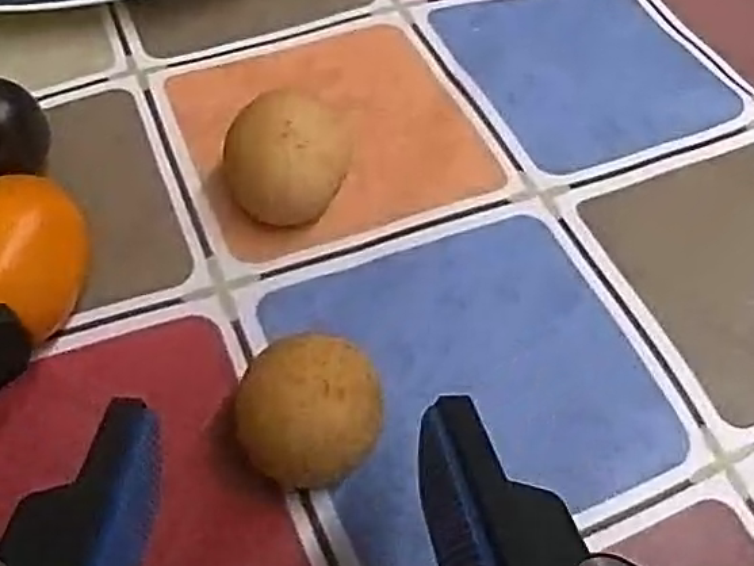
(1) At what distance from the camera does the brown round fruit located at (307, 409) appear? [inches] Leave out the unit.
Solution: 5.1
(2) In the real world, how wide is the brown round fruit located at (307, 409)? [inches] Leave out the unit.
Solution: 1.0
